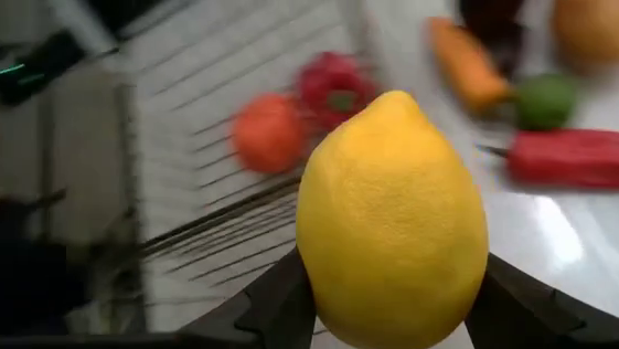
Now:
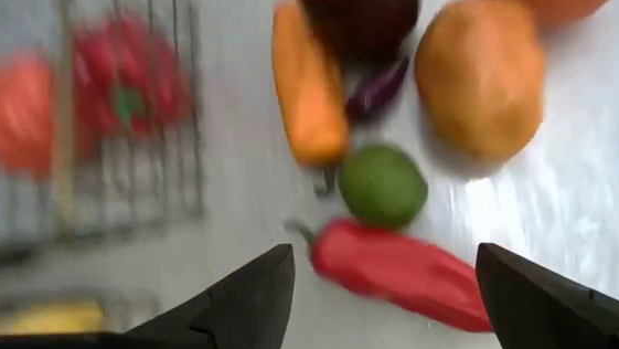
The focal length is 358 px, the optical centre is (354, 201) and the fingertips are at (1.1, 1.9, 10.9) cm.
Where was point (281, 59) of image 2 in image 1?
[442, 50]
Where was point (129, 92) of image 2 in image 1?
[342, 93]
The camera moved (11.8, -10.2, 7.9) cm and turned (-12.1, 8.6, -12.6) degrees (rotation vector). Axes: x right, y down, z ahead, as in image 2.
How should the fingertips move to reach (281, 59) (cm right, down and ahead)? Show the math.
Match in image 1: (442, 50)
Lens distortion: small
Corrected for the turn = (442, 50) rotated by (12.1, -8.6, 12.6) degrees = (435, -21)
Disparity in x = 435 − 281 = 154 px
Pixels from centre = 435 − 354 = 81 px
Depth = (focal length × move right − pixels from centre × move ahead) / disparity = (358 × 11.8 − 81 × 7.9) / 154 = (4224.4 − 639.9) / 154 = 3584.5 / 154 = 23.3 cm
Right of the camera = (x − centre x) × depth / focal length = (281 − 354) × 23.3 / 358 = -4.8 cm
Down from the camera = (y − centre y) × depth / focal length = (59 − 201) × 23.3 / 358 = -9.2 cm
Offset = (right, down, depth) − fingertips = (-4.8, -9.2, 23.3) − (1.1, 1.9, 10.9) = (-5.9, -11.1, 12.4) cm
Between the fingers? no
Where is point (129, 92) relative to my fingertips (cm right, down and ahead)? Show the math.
Match in image 1: (342, 93)
Lens distortion: small
Corrected for the turn = (342, 93) rotated by (12.1, -8.6, 12.6) degrees = (320, -4)
Disparity in x = 320 − 129 = 191 px
Pixels from centre = 320 − 354 = -34 px
Depth = (focal length × move right − pixels from centre × move ahead) / disparity = (358 × 11.8 − (-34) × 7.9) / 191 = (4224.4 − (-268.6)) / 191 = 4493 / 191 = 23.5 cm
Right of the camera ≈ -15.0 cm
Down from the camera ≈ -7.2 cm
Offset = (right, down, depth) − fingertips = (-15.0, -7.2, 23.5) − (1.1, 1.9, 10.9) = (-16.1, -9.1, 12.6) cm
Between the fingers? no
